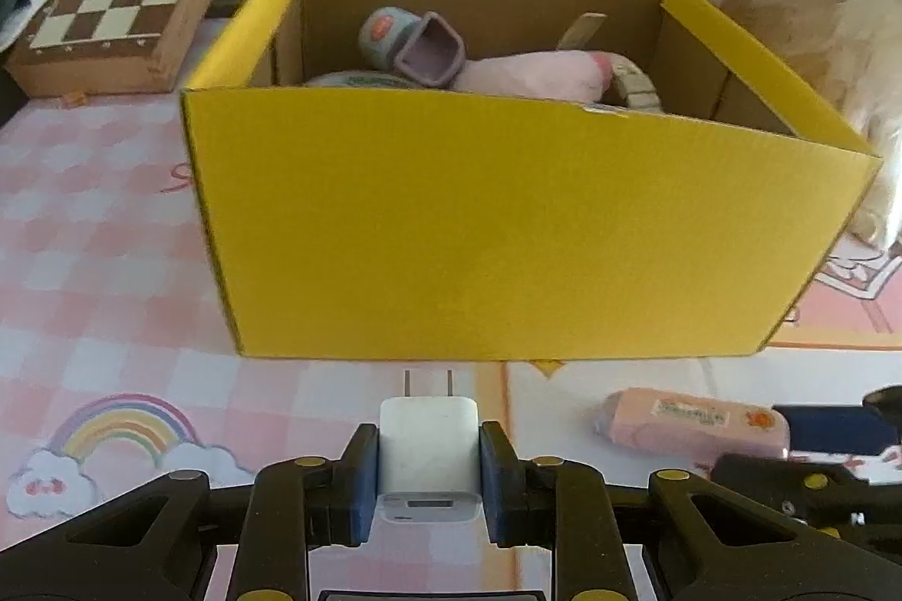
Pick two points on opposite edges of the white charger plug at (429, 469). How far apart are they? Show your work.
Physical span ≈ 3.2 cm
Endpoints: (429, 396), (429, 522)
Span in the image = 522 − 396 = 126 px
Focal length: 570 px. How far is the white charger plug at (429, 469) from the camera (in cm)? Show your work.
Distance from the camera = focal length × physical span / span in the image = 570 × 3.2 / 126 = 14.5 cm
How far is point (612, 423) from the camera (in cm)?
19.8
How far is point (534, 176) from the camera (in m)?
0.163
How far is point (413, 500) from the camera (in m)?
0.130
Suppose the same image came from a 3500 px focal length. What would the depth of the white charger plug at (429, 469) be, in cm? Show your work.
Distance from the camera = focal length × physical span / span in the image = 3500 × 3.2 / 126 = 88.9 cm
